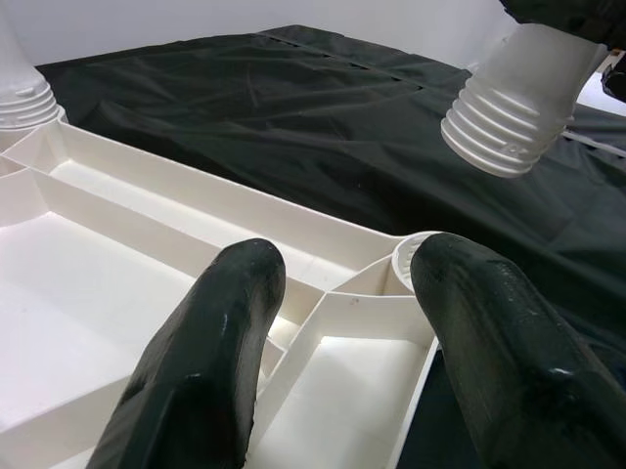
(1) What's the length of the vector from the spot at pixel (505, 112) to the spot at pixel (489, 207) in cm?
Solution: Approx. 12.9 cm.
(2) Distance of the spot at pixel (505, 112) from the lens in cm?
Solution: Approx. 17.7 cm.
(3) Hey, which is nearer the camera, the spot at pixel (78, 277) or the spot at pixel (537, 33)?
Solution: The spot at pixel (537, 33).
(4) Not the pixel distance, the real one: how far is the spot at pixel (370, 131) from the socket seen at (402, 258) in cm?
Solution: Approx. 19.7 cm.
